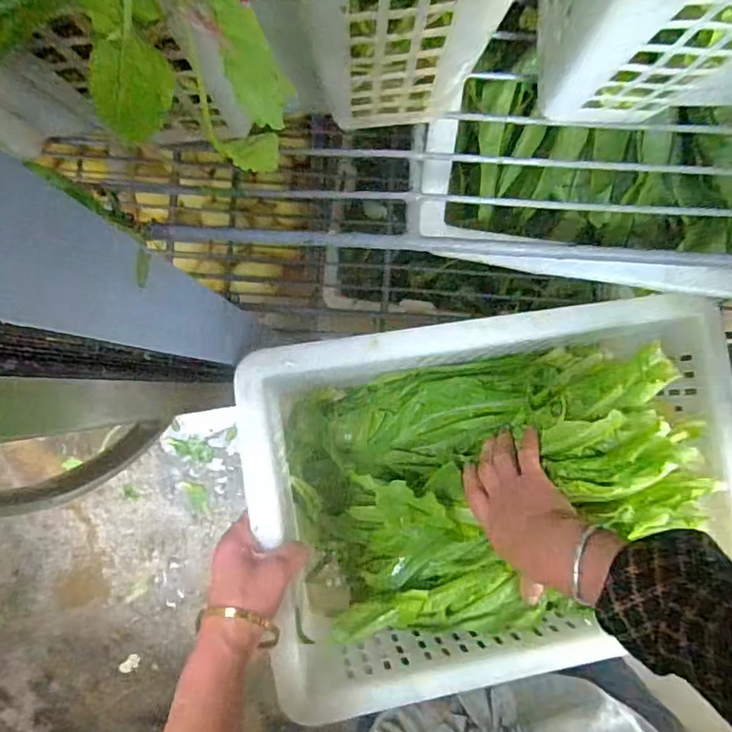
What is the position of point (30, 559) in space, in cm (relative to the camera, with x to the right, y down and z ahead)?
(-72.6, 42.0, 124.1)

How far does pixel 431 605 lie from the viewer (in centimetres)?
56.3

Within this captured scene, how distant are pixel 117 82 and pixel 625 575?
1.291ft

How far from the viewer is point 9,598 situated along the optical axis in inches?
49.14

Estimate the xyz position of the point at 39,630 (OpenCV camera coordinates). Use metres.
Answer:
(-0.708, 0.575, 1.240)

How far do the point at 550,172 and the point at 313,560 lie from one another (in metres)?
0.455

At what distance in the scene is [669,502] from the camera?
517 mm

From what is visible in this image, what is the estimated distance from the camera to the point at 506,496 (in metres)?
0.526

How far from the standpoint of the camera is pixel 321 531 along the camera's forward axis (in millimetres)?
626

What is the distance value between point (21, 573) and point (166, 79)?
4.500 feet

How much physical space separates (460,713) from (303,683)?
13.4 cm

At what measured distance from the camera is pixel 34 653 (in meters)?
1.247

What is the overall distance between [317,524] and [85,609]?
92.0cm

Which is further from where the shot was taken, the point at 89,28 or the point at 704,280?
the point at 704,280

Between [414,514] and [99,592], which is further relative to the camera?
[99,592]

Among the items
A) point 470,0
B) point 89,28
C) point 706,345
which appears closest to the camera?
point 89,28

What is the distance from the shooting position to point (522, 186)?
535 mm

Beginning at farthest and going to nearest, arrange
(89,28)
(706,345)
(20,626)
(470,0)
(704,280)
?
(20,626) > (706,345) > (704,280) > (470,0) > (89,28)

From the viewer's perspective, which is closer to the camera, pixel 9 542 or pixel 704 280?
pixel 704 280

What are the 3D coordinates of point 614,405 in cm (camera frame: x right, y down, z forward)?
(21.8, 3.5, 51.5)

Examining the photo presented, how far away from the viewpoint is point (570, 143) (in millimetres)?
509

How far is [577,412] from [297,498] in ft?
0.987

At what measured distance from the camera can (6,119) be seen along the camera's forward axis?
11.55 inches
